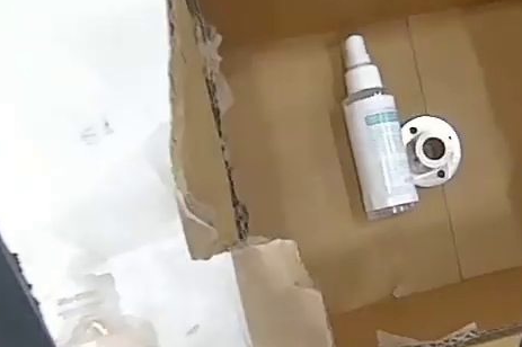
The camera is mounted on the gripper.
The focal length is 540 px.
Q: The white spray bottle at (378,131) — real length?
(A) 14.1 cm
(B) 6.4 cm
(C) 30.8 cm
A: A
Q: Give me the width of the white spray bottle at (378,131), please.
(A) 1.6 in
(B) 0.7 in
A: A
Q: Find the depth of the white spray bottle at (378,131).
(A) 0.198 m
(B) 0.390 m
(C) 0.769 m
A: B
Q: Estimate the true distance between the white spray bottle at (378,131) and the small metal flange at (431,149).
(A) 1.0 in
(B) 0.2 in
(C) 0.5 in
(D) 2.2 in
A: D
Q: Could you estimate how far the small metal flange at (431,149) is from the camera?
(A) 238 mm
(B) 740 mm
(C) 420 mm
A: C
